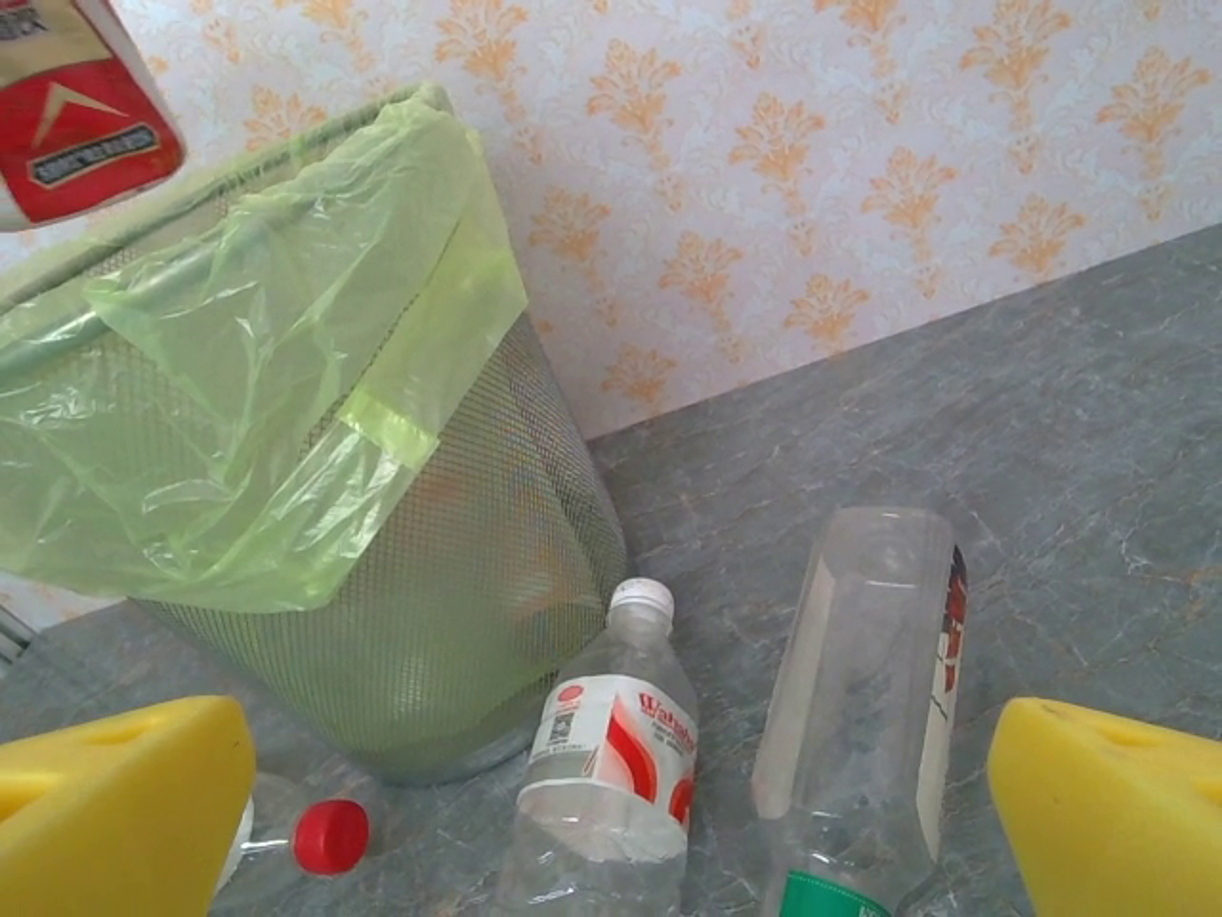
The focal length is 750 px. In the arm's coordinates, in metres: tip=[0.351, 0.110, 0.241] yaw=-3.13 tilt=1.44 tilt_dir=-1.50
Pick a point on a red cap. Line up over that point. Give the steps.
Red cap: at (329, 835)
Going straight down, the gripper lands: below the picture
Error right in the picture ≈ -0.226 m
Error up in the picture ≈ 0.125 m
Picture right, in the arm's axes = (cos(yaw), sin(yaw)) = (cos(-3.13), sin(-3.13)) = (-1.000, -0.012)
Picture up, in the arm's axes = (-sin(yaw), cos(yaw)) = (0.012, -1.000)
Move = error right × picture right + error up × picture up = -0.226 × (-1.000, -0.012) + 0.125 × (0.012, -1.000) = (0.228, -0.122) m
New position = tip + move = (0.351, 0.110) + (0.228, -0.122) = (0.579, -0.012) m
Distance to move = √(0.228² + (-0.122)²) = 0.259 m
Lined up to begin with (within 0.02 m)? 0.259 ≥ 0.02, so no
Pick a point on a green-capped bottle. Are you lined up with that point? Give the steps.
Green-capped bottle: at (869, 669)
Going straight down, the gripper lands: below the picture
Error right in the picture ≈ 0.027 m
Error up in the picture ≈ 0.122 m
Picture right, in the arm's axes = (cos(yaw), sin(yaw)) = (cos(-3.13), sin(-3.13)) = (-1.000, -0.012)
Picture up, in the arm's axes = (-sin(yaw), cos(yaw)) = (0.012, -1.000)
Move = error right × picture right + error up × picture up = 0.027 × (-1.000, -0.012) + 0.122 × (0.012, -1.000) = (-0.026, -0.122) m
New position = tip + move = (0.351, 0.110) + (-0.026, -0.122) = (0.325, -0.012) m
Distance to move = √((-0.026)² + (-0.122)²) = 0.125 m
Lined up (within 0.02 m)? 0.125 ≥ 0.02, so no
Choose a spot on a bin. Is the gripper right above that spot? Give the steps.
Bin: at (287, 440)
Going straight down, the gripper lands: below the picture
Error right in the picture ≈ -0.121 m
Error up in the picture ≈ 0.147 m
Picture right, in the arm's axes = (cos(yaw), sin(yaw)) = (cos(-3.13), sin(-3.13)) = (-1.000, -0.012)
Picture up, in the arm's axes = (-sin(yaw), cos(yaw)) = (0.012, -1.000)
Move = error right × picture right + error up × picture up = -0.121 × (-1.000, -0.012) + 0.147 × (0.012, -1.000) = (0.123, -0.146) m
New position = tip + move = (0.351, 0.110) + (0.123, -0.146) = (0.474, -0.036) m
Distance to move = √(0.123² + (-0.146)²) = 0.191 m
Lined up (within 0.02 m)? 0.191 ≥ 0.02, so no
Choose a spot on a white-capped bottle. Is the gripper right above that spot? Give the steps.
White-capped bottle: at (611, 755)
Going straight down, the gripper lands: below the picture
Error right in the picture ≈ -0.076 m
Error up in the picture ≈ 0.114 m
Picture right, in the arm's axes = (cos(yaw), sin(yaw)) = (cos(-3.13), sin(-3.13)) = (-1.000, -0.012)
Picture up, in the arm's axes = (-sin(yaw), cos(yaw)) = (0.012, -1.000)
Move = error right × picture right + error up × picture up = -0.076 × (-1.000, -0.012) + 0.114 × (0.012, -1.000) = (0.077, -0.113) m
New position = tip + move = (0.351, 0.110) + (0.077, -0.113) = (0.428, -0.003) m
Distance to move = √(0.077² + (-0.113)²) = 0.137 m
Lined up (within 0.02 m)? 0.137 ≥ 0.02, so no
